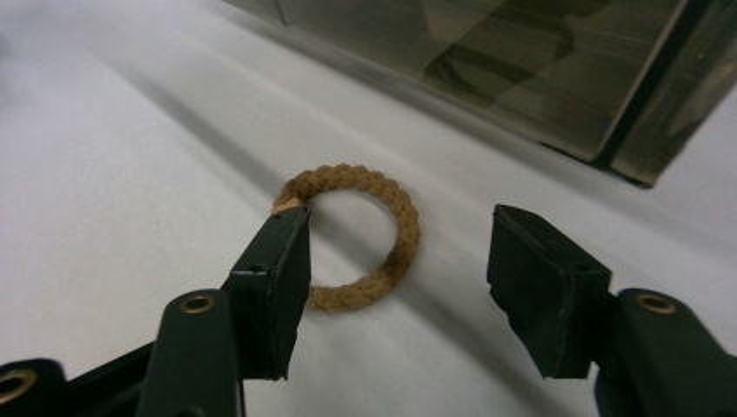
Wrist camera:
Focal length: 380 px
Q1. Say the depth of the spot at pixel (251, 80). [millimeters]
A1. 194 millimeters

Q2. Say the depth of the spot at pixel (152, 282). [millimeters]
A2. 136 millimeters

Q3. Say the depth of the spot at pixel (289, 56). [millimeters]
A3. 201 millimeters

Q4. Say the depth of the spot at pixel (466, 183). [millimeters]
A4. 140 millimeters

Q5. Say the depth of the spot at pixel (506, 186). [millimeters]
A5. 137 millimeters

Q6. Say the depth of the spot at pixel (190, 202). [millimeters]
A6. 155 millimeters

